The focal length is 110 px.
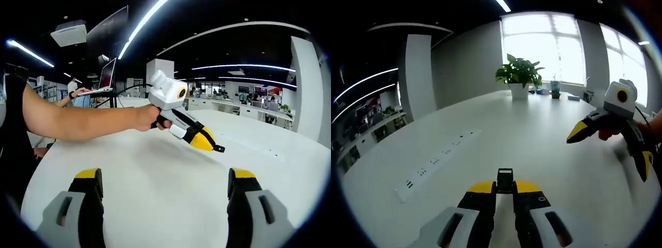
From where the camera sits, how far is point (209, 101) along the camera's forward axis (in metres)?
2.479

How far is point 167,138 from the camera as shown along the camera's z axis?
13.53 inches

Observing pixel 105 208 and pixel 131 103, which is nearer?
pixel 105 208

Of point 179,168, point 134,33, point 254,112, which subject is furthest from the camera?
point 134,33

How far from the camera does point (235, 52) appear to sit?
2729 millimetres

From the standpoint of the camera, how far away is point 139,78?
536.2cm

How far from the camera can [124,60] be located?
4.341m

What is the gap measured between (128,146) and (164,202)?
0.192 m

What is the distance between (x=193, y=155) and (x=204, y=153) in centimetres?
3.1

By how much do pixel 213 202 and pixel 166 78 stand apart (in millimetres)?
239

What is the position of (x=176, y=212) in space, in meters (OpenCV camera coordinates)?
(0.014, 0.115, 0.108)

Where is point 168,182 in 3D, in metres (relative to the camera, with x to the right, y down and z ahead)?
(0.005, 0.098, 0.166)

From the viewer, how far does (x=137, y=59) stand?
4.382 metres

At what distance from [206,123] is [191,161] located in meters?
0.335

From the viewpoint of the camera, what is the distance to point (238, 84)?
4284 millimetres

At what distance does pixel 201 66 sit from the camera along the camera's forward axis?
457.5 centimetres

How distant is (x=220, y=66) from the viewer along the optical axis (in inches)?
160.58

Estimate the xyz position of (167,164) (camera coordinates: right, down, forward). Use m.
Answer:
(0.004, 0.083, 0.216)

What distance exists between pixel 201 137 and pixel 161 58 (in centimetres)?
514.5

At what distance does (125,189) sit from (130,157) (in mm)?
94

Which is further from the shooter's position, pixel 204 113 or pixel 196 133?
pixel 204 113

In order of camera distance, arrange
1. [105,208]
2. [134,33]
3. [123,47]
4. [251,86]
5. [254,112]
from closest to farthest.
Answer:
[105,208]
[254,112]
[134,33]
[123,47]
[251,86]

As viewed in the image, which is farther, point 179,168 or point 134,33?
point 134,33
